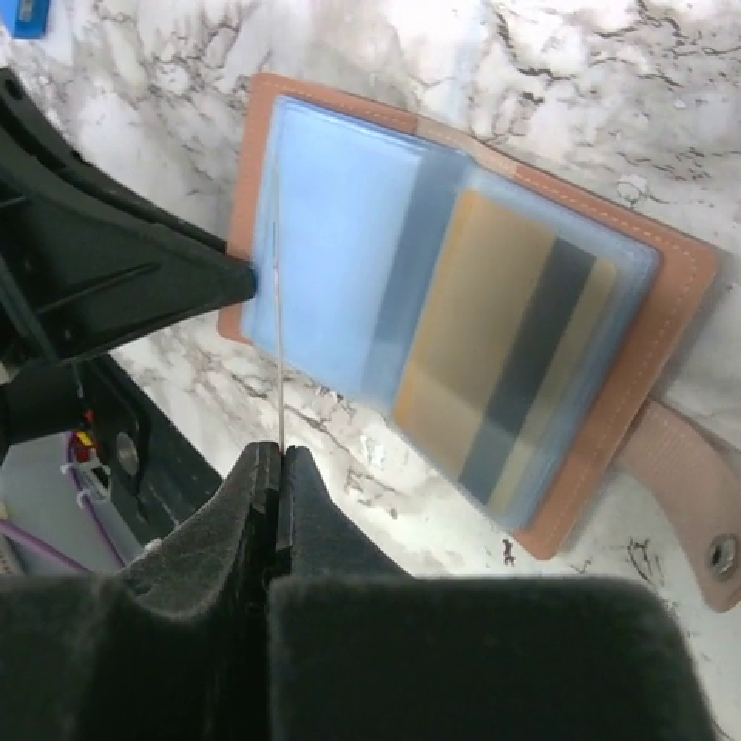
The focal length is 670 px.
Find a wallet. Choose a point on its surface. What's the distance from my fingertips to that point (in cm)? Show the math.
Where the fingertips would meet: pixel (283, 460), depth ≈ 14.9 cm
Wallet: pixel (493, 297), depth ≈ 19.2 cm
Forward = object depth - fingertip depth = 19.2 - 14.9 = 4.3 cm
Right of the fingertips ≈ 5.9 cm
Down from the fingertips ≈ -4.1 cm
Distance = √(forward² + right² + down²) = √(4.3² + 5.9² + (-4.1)²) = 8.4 cm
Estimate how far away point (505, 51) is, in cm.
18.7
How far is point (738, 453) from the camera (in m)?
0.162
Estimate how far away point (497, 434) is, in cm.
20.0
